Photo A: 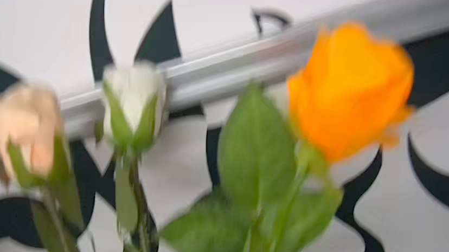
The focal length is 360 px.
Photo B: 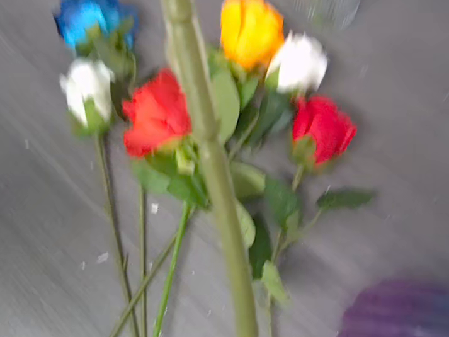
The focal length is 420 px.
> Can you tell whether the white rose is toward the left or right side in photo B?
Right
